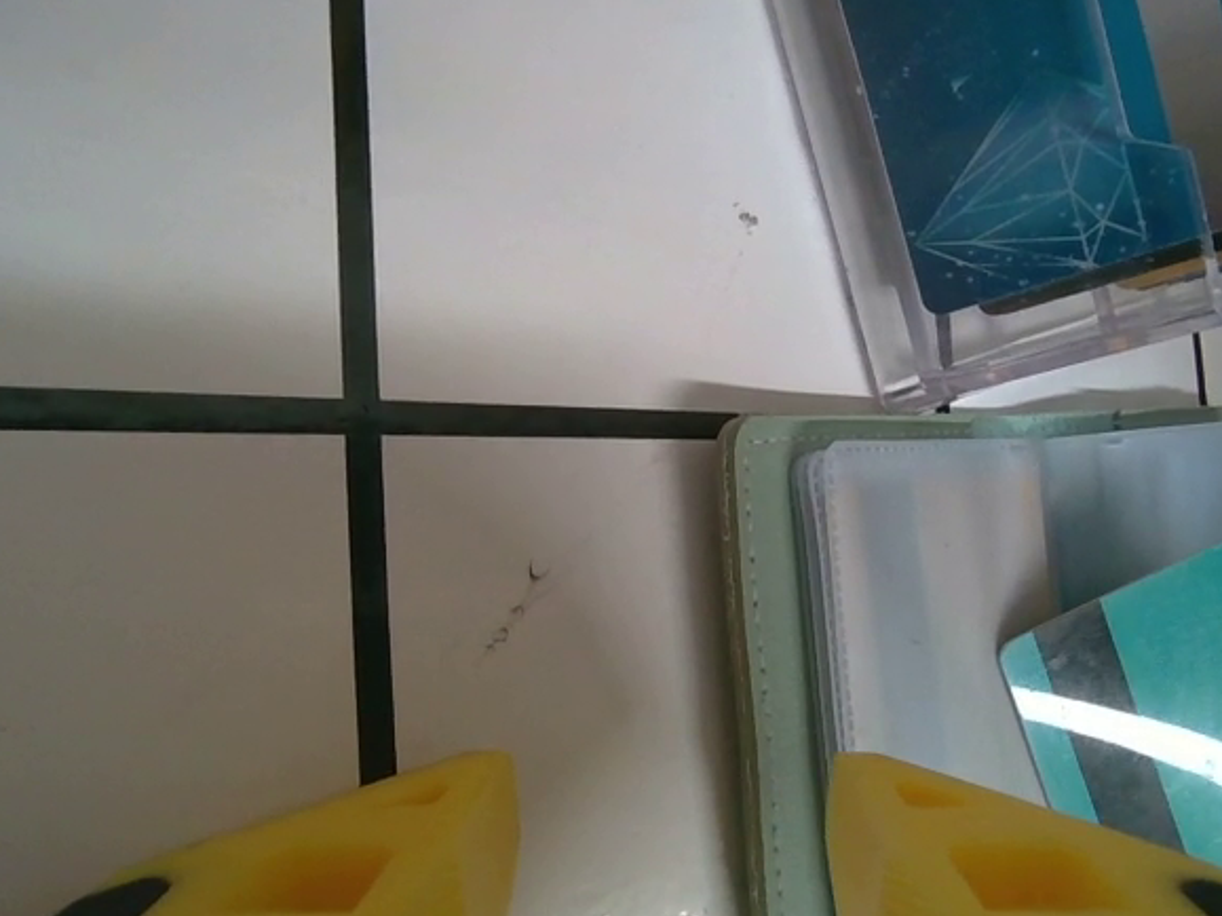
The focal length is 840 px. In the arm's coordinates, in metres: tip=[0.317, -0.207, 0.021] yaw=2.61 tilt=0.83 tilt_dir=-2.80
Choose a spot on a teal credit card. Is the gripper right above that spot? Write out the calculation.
Teal credit card: at (1178, 701)
Spot straight below the gripper: (610, 771)
Gap right in the image ≈ 0.100 m
Gap up in the image ≈ 0.003 m
Image right, in the arm's axes = (cos(yaw), sin(yaw)) = (cos(2.61), sin(2.61)) = (-0.862, 0.507)
Image up, in the arm's axes = (-sin(yaw), cos(yaw)) = (-0.507, -0.862)
Move = gap right × image right + gap up × image up = 0.100 × (-0.862, 0.507) + 0.003 × (-0.507, -0.862) = (-0.088, 0.048) m
Goal = tip + move = (0.317, -0.207) + (-0.088, 0.048) = (0.229, -0.159) m
Length of the move = √((-0.088)² + 0.048²) = 0.100 m
Lined up (within 0.02 m)? 0.100 ≥ 0.02, so no
